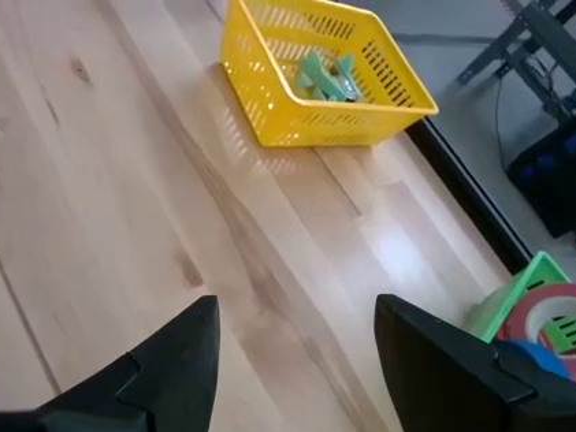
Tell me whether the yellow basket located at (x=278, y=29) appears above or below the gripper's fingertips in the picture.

In the picture, the yellow basket located at (x=278, y=29) is above the gripper's fingertips.

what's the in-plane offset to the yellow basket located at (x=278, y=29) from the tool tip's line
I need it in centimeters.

0.1 cm to the left and 9.1 cm up in the gripper frame.

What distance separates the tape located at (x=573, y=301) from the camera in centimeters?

The depth is 28.3 cm.

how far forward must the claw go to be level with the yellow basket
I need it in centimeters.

Close to 28.7 cm.

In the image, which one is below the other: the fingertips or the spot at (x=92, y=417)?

In the image, the spot at (x=92, y=417) is below the fingertips.

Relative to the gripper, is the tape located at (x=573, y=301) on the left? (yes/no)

no

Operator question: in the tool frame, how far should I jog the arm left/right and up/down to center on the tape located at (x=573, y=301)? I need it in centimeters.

The alignment correction needed for the tape located at (x=573, y=301) in gripper coordinates is 18.8 cm to the right and 7.8 cm down.

